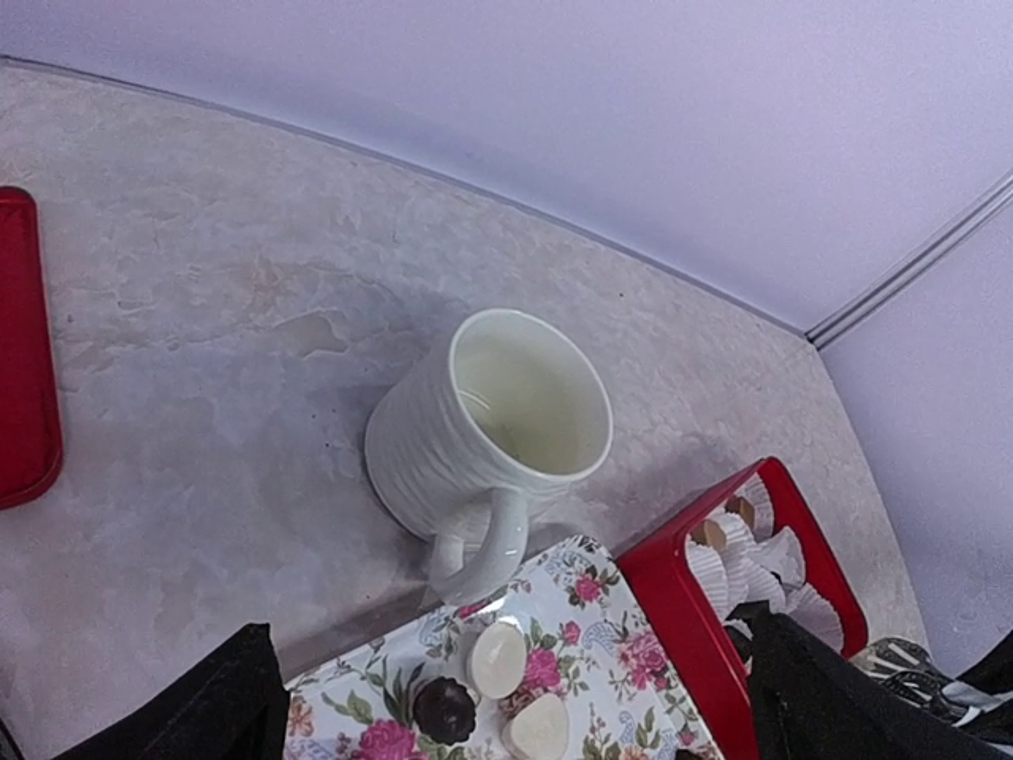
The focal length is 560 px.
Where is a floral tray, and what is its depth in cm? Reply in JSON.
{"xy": [595, 653], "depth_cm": 28.4}
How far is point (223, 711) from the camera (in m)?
0.07
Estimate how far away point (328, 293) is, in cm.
31.9
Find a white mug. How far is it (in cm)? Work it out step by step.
Location: (529, 428)
Edges: (407, 528), (581, 353)
Size in the image = √((581 - 407)² + (528 - 353)²) = 247 px
Actual size ≈ 12.1 cm
Distance from the camera = focal length · actual size / size in the image = 560 · 12.1 / 247 = 27.4 cm
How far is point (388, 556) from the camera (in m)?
0.25
